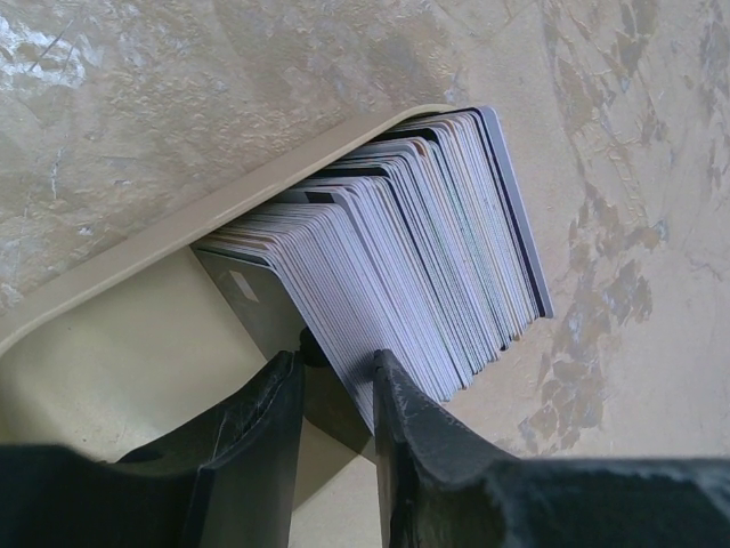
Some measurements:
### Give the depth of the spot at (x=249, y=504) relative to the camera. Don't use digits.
three inches

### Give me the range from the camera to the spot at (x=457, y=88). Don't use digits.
nine inches

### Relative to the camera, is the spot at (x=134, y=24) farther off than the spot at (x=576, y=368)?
no

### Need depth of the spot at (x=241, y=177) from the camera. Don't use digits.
seven inches

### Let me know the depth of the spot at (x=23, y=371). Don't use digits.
six inches

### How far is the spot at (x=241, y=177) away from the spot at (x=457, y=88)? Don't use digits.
four inches

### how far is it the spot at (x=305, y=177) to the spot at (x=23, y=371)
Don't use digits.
four inches

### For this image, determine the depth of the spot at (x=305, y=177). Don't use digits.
six inches

